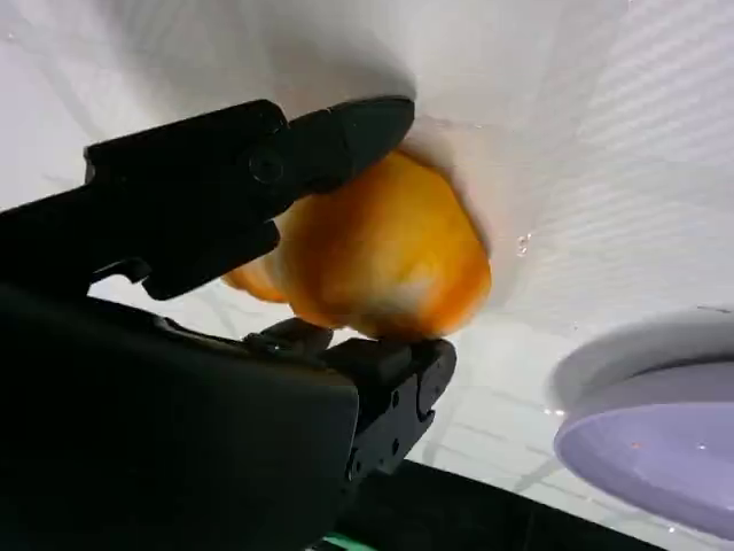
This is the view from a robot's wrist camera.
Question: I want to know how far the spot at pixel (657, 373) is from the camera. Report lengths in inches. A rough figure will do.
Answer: 6 inches.

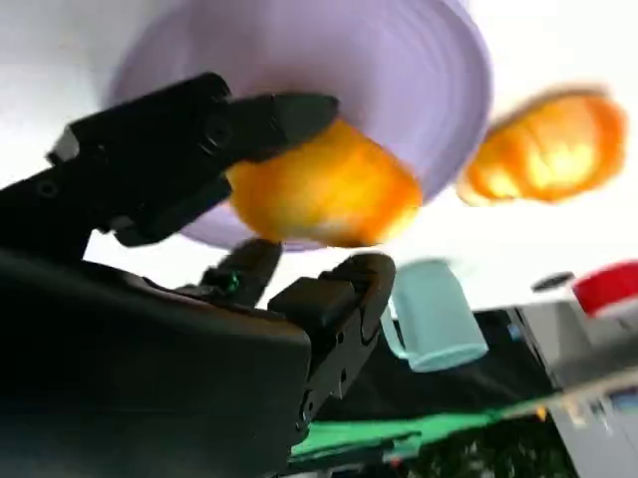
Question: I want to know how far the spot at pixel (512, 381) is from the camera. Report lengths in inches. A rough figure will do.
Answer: 36 inches.

